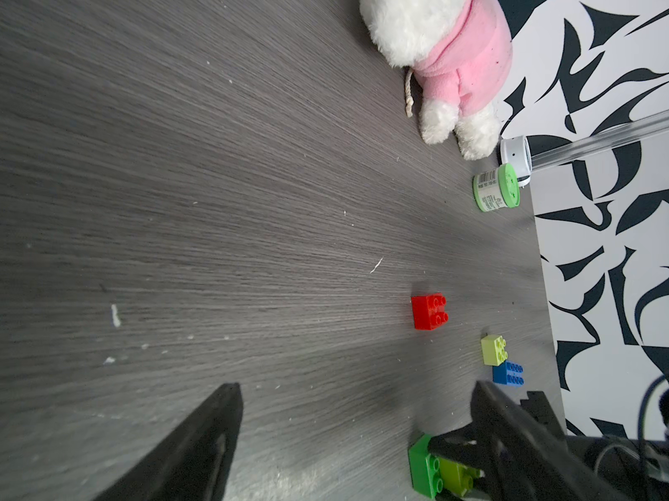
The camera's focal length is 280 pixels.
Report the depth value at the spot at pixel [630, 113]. 59.3 centimeters
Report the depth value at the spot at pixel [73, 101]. 13.5 centimeters
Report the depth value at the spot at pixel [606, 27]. 42.0 centimeters
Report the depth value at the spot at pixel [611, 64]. 48.0 centimeters
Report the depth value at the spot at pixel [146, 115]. 15.4 centimeters
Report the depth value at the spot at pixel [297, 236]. 20.7 centimeters
